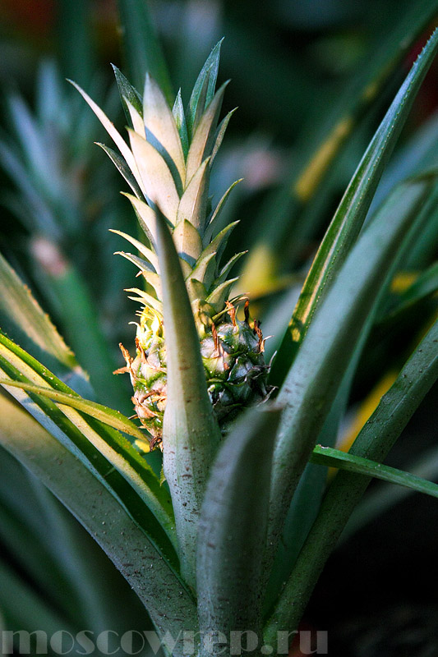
Estimate the distance between the camera and the green leaf near (x=335, y=340). 318 mm
What distance is the young pineapple fruit near (x=197, y=244) from the camera at? 414 mm
What distance separates point (x=205, y=328) from the camera? 417 mm
How much distance separates the camera from point (x=214, y=380)? 406 mm
For this image, determine the depth of point (x=355, y=301). 310 mm
What's the distance between the green leaf near (x=335, y=340) and the young pineapple fruit near (x=197, y=244)? 135 mm
